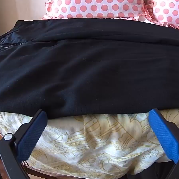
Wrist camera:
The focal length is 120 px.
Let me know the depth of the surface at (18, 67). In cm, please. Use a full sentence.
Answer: Looking through the camera, the surface at (18, 67) is about 16.9cm away.
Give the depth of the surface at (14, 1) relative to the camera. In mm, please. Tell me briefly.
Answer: The camera is separated from the surface at (14, 1) by 507mm.
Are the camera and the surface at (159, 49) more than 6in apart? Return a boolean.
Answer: True
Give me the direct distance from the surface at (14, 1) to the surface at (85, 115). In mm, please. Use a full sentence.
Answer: In the real scene, the surface at (14, 1) and the surface at (85, 115) are separated by 835mm, point to point.
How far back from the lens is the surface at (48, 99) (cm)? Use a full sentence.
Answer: In this image, the depth of the surface at (48, 99) is roughly 11.5cm.
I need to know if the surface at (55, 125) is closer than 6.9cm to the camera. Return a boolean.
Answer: False
